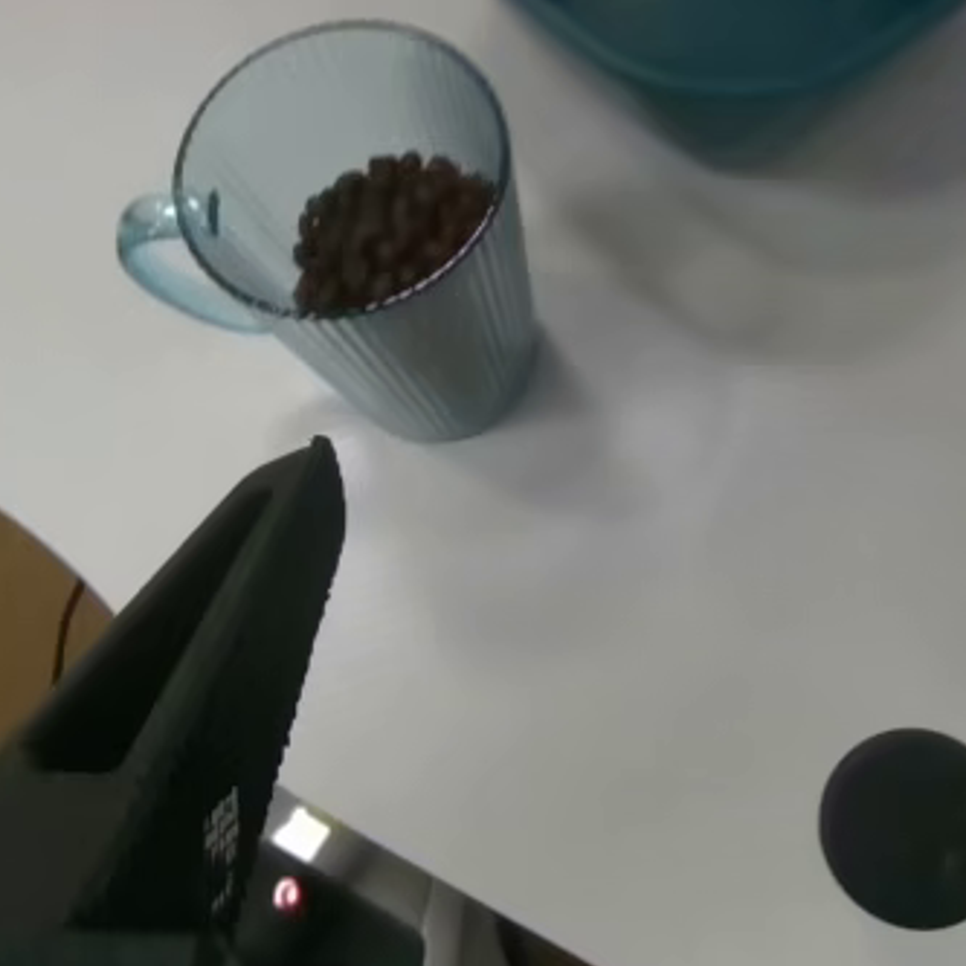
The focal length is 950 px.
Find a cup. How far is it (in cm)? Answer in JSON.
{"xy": [352, 94], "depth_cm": 25.6}
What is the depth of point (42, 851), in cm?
6.9
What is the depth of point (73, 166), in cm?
36.5
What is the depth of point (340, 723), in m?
0.306
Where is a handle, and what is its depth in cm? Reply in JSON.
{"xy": [152, 221], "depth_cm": 25.2}
